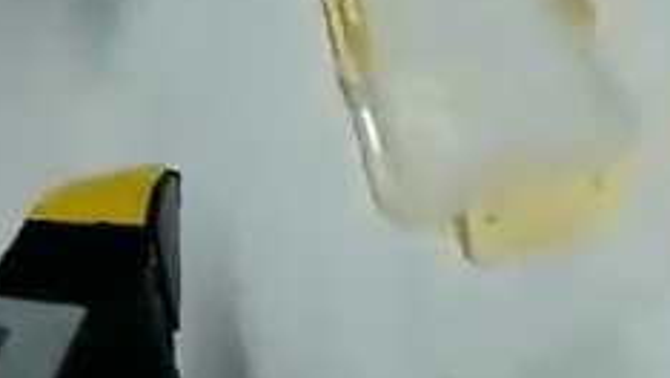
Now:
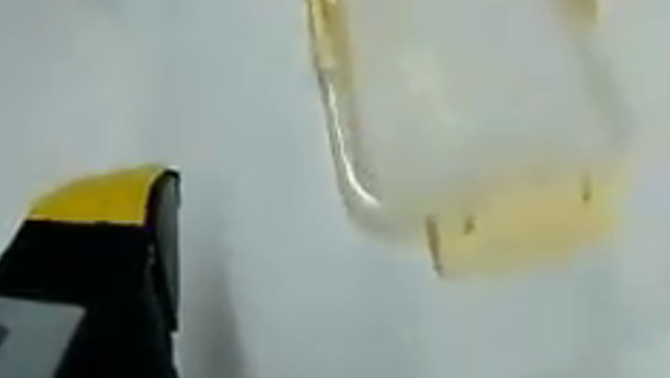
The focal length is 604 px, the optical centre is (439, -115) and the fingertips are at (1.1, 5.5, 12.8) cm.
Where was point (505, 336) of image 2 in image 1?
[531, 317]
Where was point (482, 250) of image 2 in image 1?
[504, 238]
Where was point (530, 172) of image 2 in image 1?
[543, 169]
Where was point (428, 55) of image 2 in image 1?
[440, 68]
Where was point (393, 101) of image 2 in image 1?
[412, 112]
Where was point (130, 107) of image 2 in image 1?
[143, 138]
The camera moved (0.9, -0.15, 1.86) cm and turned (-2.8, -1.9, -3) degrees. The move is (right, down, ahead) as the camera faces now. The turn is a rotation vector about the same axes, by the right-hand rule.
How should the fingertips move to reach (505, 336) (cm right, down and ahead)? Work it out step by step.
In image 1: (531, 317)
Lens distortion: large, but it has little effect on this depth
With the camera's turn undone = (531, 317) rotated by (2.8, 1.9, 3) degrees = (527, 280)
Disparity in y = 280 - 336 = -56 px
Pixels from centre = 280 - (-115) = 395 px
Depth = (focal length * move down - pixels from centre * move ahead) / disparity = (604 * (-0.15) - 395 * 1.86) / (-56) = (-90.6 - 734.7) / (-56) = -825.3 / (-56) = 14.7 cm
Right of the camera ≈ 2.0 cm
Down from the camera ≈ 13.8 cm
Offset = (right, down, depth) - fingertips = (2.0, 13.8, 14.7) - (1.1, 5.5, 12.8) = (0.9, 8.3, 1.9) cm
Between the fingers? no
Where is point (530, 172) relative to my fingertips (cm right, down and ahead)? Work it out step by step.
In image 1: (543, 169)
Lens distortion: large, but it has little effect on this depth
With the camera's turn undone = (543, 169) rotated by (2.8, 1.9, 3) degrees = (547, 141)
Disparity in y = 141 - 172 = -31 px
Pixels from centre = 141 - (-115) = 256 px
Depth = (focal length * move down - pixels from centre * move ahead) / disparity = (604 * (-0.15) - 256 * 1.86) / (-31) = (-90.6 - 476.16) / (-31) = -566.76 / (-31) = 18.3 cm
Right of the camera ≈ 3.0 cm
Down from the camera ≈ 9.5 cm
Offset = (right, down, depth) - fingertips = (3.0, 9.5, 18.3) - (1.1, 5.5, 12.8) = (1.9, 4.0, 5.5) cm
Between the fingers? no
